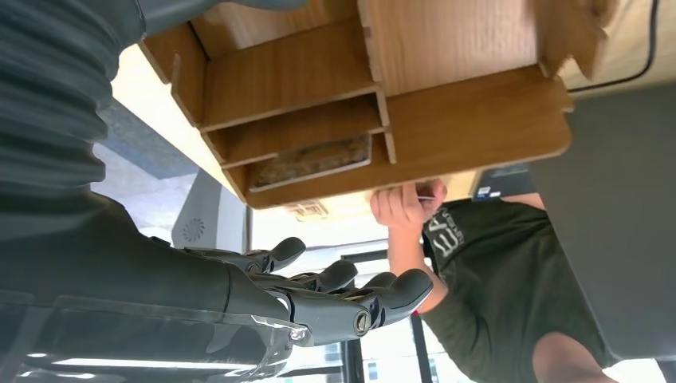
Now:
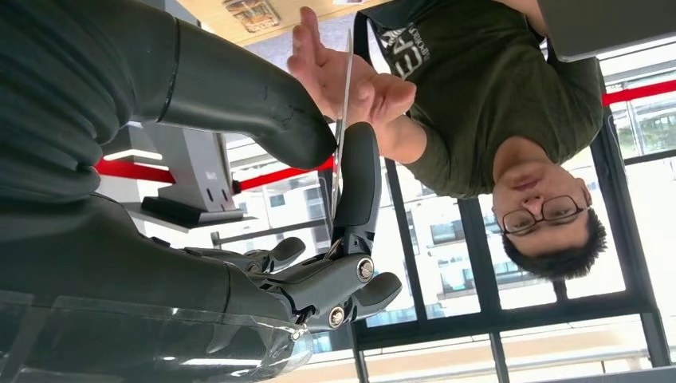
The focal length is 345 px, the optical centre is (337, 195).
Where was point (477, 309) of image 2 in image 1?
out of view
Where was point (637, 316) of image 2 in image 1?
out of view
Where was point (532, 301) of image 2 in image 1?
out of view
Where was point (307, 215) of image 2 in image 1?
[322, 360]
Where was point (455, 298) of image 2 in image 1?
out of view
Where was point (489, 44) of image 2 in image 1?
[519, 233]
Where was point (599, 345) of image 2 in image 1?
out of view
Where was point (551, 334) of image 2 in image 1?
out of view
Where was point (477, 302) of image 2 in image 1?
out of view
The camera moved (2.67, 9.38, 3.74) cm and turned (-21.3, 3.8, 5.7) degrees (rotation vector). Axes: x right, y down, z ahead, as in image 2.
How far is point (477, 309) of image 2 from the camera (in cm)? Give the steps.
Same point in image 1: out of view, so can't triangulate
Depth ~ 300.6 cm
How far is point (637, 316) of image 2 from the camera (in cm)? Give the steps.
Same point in image 1: out of view, so can't triangulate
Depth ~ 271.0 cm
